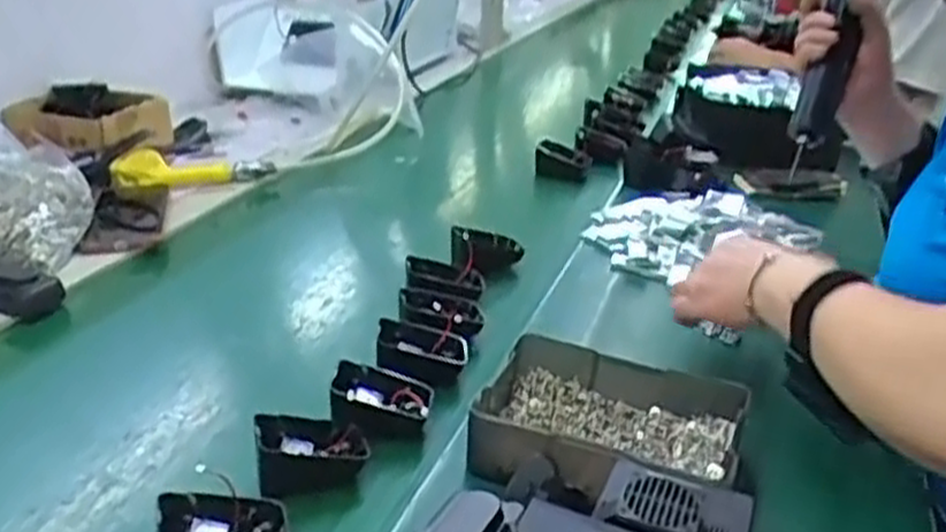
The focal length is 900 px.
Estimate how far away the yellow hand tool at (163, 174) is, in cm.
104.6
